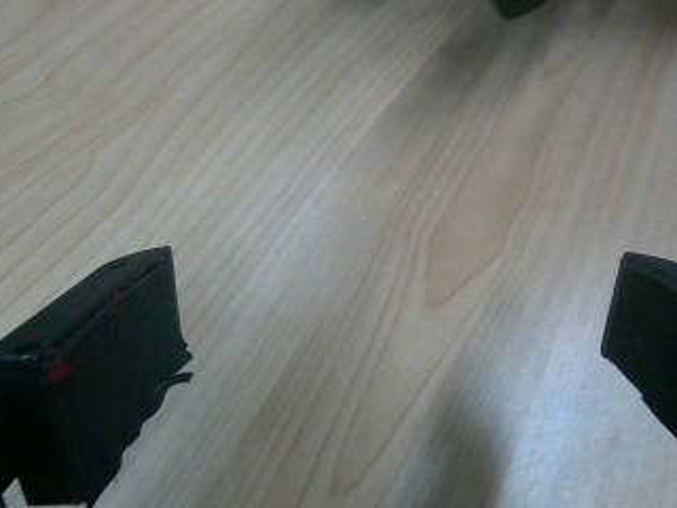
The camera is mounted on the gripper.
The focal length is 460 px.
(1) how far away is point (15,286) from the camera in this shot
A rough figure will do. Reply in plain English.
Solution: Approximately 6 in.
(2) how far away is point (367,394) from the camera in this shot
A rough figure will do. Reply in plain English.
Solution: Approximately 5 in.
(3) how far away is point (375,22) from the camera in this shot
A rough figure will do. Reply in plain English.
Solution: Approximately 9 in.
(4) how far away is point (309,172) from the camera in this shot
A rough figure will do. Reply in plain English.
Solution: Approximately 7 in.
(5) how far away is point (559,70) from the camera in this shot
A rough figure will do. Reply in plain English.
Solution: Approximately 8 in.
(6) how far away is point (15,221) from the camera in this shot
A rough figure will do. Reply in plain English.
Solution: Approximately 6 in.
